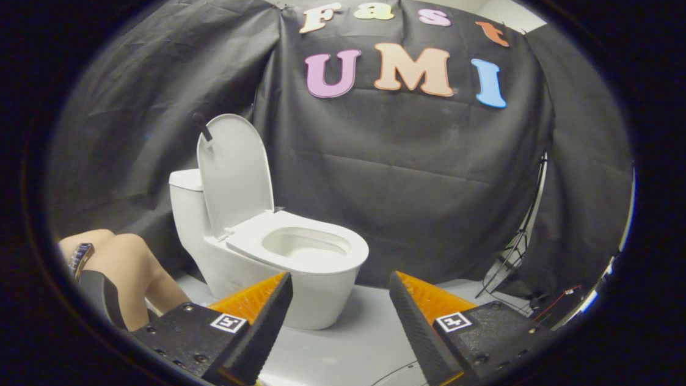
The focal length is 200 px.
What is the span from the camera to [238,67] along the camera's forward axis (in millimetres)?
590

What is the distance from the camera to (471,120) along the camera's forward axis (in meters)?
0.591

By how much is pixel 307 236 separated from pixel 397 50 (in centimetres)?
89.6

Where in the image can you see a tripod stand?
(522, 239)

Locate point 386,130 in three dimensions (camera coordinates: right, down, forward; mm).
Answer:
(161, -264, 678)

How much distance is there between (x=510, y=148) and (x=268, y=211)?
0.975 m

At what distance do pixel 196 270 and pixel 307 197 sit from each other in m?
0.649

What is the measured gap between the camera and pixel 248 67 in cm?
63.6

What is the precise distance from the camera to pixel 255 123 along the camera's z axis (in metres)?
0.751

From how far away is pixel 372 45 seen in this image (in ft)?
2.020

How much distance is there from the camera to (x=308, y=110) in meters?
0.731

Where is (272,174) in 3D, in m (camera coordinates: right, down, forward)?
(-0.304, -0.091, 0.805)

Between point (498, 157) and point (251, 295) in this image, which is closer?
point (251, 295)

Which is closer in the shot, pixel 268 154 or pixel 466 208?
pixel 466 208

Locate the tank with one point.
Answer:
(186, 203)

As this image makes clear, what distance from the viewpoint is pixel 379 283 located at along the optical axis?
77.1 cm

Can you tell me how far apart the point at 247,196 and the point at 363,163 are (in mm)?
425

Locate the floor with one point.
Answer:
(342, 349)

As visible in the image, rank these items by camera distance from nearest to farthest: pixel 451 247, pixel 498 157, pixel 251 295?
pixel 251 295, pixel 498 157, pixel 451 247

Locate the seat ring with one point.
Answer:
(299, 245)

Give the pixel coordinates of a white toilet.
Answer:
[269,251]

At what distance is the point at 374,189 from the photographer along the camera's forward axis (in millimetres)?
720
